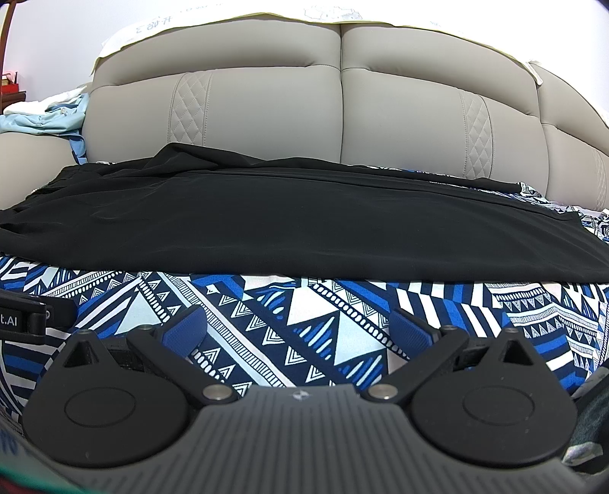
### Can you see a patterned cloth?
yes

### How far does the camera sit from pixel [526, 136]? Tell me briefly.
About 20.1 inches from the camera.

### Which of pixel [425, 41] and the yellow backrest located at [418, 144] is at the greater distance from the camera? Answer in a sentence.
I don't see a yellow backrest.

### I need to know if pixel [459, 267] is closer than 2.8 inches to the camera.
no

